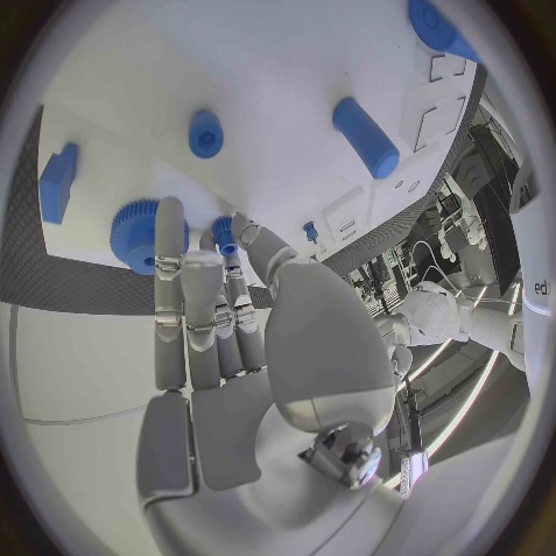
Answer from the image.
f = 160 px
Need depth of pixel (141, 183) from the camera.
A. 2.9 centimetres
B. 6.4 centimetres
B. 6.4 centimetres
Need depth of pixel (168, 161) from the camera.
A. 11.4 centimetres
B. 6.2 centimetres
B. 6.2 centimetres
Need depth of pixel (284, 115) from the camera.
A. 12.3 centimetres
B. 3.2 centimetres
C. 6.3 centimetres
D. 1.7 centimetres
C. 6.3 centimetres
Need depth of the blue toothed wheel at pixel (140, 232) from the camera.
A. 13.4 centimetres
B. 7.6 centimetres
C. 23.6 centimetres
B. 7.6 centimetres
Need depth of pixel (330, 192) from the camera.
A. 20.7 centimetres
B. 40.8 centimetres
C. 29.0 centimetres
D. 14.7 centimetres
D. 14.7 centimetres
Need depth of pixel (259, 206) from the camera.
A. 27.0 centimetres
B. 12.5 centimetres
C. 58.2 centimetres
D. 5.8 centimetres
B. 12.5 centimetres
